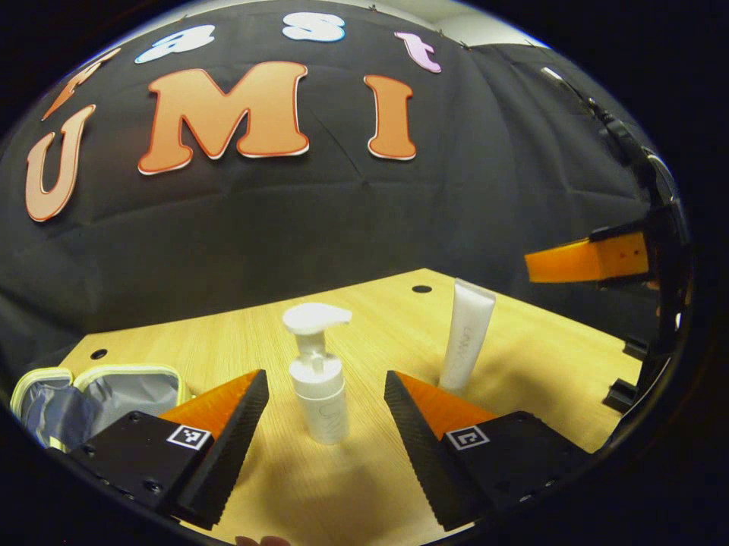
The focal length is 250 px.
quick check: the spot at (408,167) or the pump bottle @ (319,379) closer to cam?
pump bottle @ (319,379)
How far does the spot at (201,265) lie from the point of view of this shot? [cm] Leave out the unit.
46.1
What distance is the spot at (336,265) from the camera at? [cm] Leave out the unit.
63.3
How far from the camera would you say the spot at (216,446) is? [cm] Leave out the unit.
5.2
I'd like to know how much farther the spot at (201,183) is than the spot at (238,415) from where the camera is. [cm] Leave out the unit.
32.1
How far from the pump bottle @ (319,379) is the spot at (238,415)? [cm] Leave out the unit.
8.8
